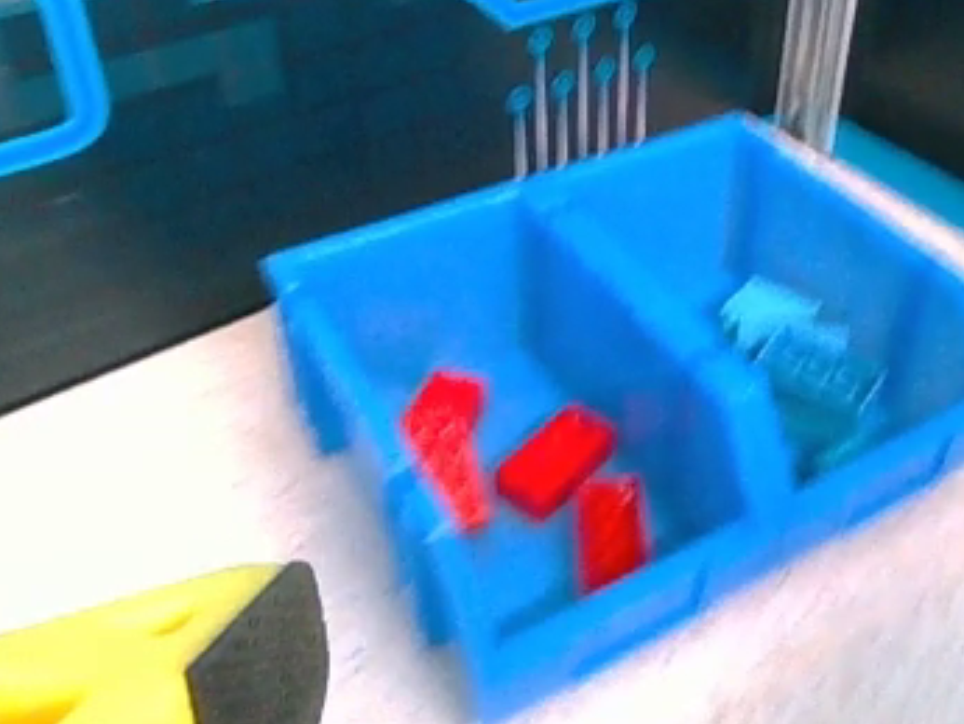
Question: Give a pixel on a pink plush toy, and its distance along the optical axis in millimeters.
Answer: I can't spot any pink plush toy.

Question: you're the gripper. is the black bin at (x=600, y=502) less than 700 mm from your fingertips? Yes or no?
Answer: I don't see a black bin.

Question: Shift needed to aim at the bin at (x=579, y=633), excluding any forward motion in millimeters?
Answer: 28 mm left; 277 mm down

